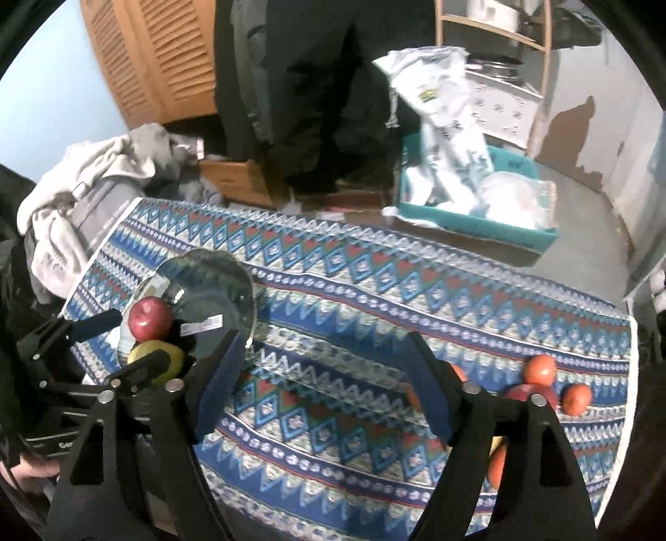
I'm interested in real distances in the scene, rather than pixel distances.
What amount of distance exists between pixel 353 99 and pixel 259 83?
21.1 cm

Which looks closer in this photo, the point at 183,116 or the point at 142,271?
the point at 142,271

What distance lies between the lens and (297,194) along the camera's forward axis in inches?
33.89

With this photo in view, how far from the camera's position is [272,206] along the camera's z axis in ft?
3.00

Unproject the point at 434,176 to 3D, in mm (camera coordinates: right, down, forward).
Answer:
(226, -187, 457)

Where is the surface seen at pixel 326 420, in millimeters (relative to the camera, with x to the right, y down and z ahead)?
(4, 160, 238)

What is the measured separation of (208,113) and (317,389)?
81.5 centimetres

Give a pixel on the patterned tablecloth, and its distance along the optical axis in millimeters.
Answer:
(375, 291), 316 millimeters

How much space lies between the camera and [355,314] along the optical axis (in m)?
0.30

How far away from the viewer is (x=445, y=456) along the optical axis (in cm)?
20.5

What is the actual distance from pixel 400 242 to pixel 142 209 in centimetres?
57.0

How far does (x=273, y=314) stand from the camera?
32.1 centimetres

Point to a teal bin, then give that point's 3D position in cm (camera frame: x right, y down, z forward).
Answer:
(479, 208), at (30.9, -11.9, 42.8)

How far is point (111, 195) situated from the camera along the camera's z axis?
468 millimetres

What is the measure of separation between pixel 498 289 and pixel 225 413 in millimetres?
384

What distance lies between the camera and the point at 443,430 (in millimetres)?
65

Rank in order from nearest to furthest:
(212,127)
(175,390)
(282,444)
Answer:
1. (175,390)
2. (282,444)
3. (212,127)

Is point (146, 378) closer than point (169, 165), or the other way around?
point (146, 378)

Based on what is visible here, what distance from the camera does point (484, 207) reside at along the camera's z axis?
1.378ft
